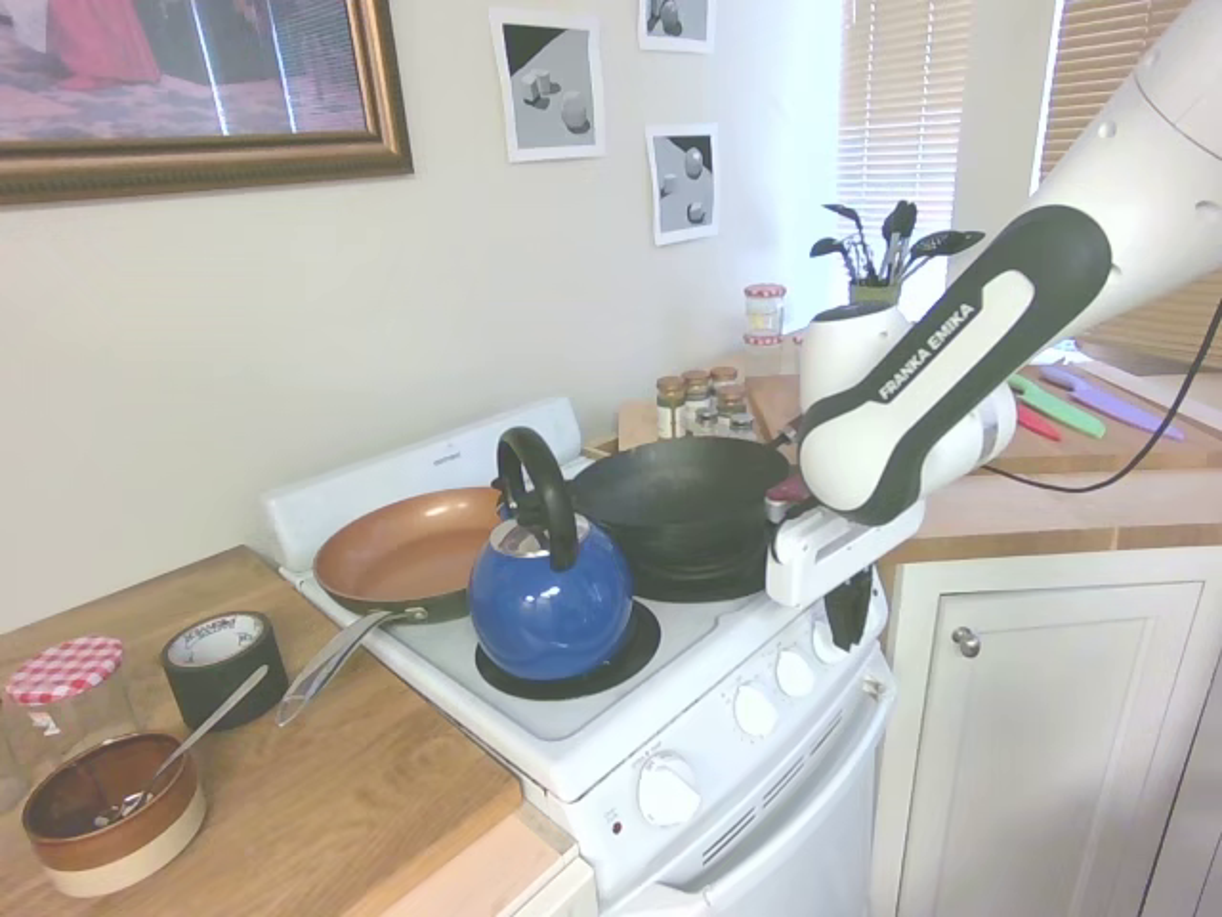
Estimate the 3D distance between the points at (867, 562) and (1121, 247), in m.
0.393
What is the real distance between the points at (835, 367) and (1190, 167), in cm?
27.6
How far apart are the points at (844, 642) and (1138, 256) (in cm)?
47.2
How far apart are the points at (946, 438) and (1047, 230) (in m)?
0.165
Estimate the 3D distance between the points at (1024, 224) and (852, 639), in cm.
46.3
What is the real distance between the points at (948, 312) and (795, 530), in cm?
26.1
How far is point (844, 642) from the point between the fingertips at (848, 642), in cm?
1.6
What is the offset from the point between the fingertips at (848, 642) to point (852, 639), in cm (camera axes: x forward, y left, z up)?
-1.8, 0.2, 0.8
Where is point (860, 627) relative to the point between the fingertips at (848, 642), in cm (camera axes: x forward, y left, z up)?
-1.5, -0.7, 1.9
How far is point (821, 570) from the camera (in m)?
0.673
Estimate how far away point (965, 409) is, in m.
0.457
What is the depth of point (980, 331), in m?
0.431
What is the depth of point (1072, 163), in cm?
40.5
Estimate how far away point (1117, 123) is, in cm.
38.6
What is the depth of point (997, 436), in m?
0.553
